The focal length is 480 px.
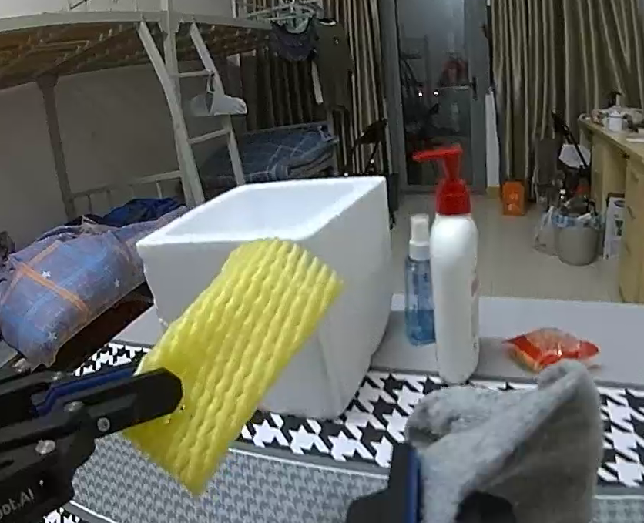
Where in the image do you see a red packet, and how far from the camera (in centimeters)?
(550,347), 37.5 centimeters

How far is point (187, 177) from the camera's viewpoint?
6.375 ft

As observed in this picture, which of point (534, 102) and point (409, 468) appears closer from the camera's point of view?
point (409, 468)

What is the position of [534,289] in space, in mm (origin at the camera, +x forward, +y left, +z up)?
(2114, -1020, -122)

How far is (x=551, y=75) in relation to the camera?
3.13m

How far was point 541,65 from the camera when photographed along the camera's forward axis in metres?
3.13

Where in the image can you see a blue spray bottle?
[420, 290]

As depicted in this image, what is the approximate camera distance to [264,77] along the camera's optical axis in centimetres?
398.2

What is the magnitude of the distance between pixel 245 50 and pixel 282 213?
351.4cm

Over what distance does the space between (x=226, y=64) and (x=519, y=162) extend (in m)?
2.62

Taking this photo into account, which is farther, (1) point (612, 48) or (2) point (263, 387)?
(1) point (612, 48)

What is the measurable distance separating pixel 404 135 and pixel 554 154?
1369mm

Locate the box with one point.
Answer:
[353, 291]

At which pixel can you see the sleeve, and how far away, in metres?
(233, 364), 0.188 metres

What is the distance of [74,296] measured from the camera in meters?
1.29

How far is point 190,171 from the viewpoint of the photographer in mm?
1900

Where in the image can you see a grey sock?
(518, 442)

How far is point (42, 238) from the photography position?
1.47 metres

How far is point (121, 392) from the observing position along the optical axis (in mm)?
164

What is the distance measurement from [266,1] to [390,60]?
123.6 cm

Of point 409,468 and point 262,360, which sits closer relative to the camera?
point 409,468

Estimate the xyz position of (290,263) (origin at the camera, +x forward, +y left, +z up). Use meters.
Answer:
(0.210, 0.014, -0.001)
